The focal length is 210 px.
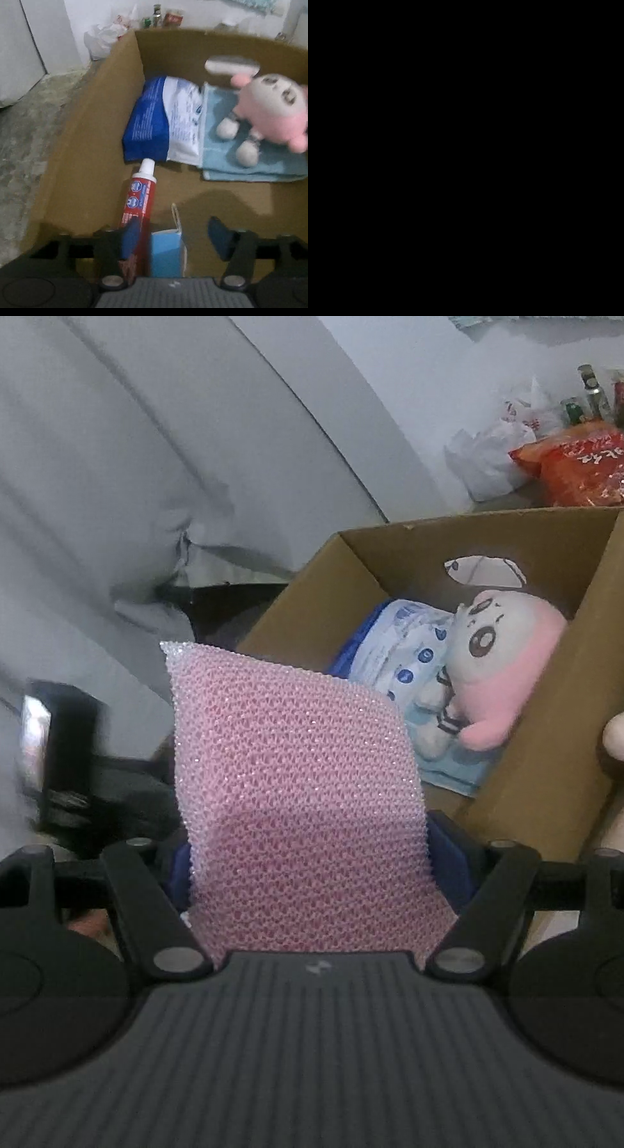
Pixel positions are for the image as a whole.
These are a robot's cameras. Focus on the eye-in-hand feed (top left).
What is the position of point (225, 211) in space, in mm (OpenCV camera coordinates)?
(73, 60, 193)

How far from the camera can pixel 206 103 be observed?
24.9 centimetres

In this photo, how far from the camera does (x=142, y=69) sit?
0.28m

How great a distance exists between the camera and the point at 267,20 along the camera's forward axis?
47.13 inches

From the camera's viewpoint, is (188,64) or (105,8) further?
(105,8)

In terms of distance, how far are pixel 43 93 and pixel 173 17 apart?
106.5 cm

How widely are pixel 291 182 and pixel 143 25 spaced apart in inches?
55.32

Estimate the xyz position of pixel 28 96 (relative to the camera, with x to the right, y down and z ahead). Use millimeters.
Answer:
(-681, -317, 896)

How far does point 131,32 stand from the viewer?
0.23 m

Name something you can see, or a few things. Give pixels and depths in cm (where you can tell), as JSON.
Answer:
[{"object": "cardboard box", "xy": [95, 117]}, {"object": "red toothpaste tube", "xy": [140, 197]}, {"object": "blue plaster box", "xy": [168, 256]}, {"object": "small pink plush", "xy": [274, 113]}, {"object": "folded light-blue towel", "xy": [223, 156], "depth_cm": 21.6}, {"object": "blue-and-white soft pack", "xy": [163, 122], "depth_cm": 22.5}]

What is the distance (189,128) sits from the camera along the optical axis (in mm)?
223

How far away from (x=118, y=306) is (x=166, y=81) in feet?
0.86

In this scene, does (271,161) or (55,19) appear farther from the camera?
(55,19)

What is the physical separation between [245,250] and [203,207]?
127 millimetres

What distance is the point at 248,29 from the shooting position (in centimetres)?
129.8

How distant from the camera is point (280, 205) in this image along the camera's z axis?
0.19 m

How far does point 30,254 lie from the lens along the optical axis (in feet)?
0.22

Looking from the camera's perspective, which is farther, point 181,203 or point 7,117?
point 7,117
